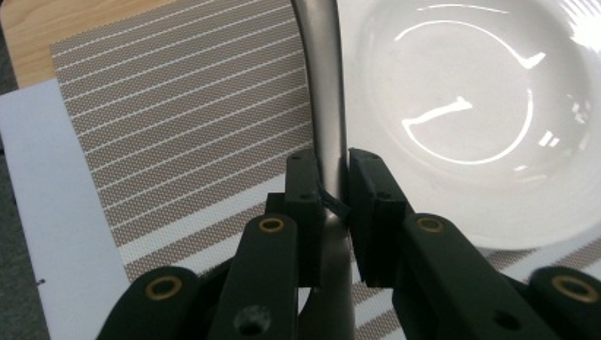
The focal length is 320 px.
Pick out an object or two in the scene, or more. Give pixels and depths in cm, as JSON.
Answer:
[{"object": "knife", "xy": [323, 91], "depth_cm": 9.7}]

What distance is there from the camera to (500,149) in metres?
0.209

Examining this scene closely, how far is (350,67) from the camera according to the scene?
195mm

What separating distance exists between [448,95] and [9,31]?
1.054 feet

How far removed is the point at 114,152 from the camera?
0.200m

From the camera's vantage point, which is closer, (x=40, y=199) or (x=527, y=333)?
(x=527, y=333)

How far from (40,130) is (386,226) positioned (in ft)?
0.746

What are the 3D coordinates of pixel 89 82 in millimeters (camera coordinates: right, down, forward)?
(-140, -58, 210)

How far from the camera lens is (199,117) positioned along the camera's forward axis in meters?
0.208

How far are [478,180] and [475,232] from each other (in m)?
0.043

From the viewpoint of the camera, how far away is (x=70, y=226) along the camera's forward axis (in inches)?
7.38

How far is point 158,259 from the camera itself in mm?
186

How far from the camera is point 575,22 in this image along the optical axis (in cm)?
21.1

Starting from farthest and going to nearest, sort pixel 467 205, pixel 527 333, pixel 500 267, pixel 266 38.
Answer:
pixel 266 38 > pixel 500 267 > pixel 467 205 > pixel 527 333

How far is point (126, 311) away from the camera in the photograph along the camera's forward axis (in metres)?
0.051

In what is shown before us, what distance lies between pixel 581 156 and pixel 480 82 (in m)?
0.076

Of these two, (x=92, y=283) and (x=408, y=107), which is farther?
(x=408, y=107)

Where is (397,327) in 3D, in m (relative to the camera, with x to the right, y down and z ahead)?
(0.057, 0.093, 0.186)
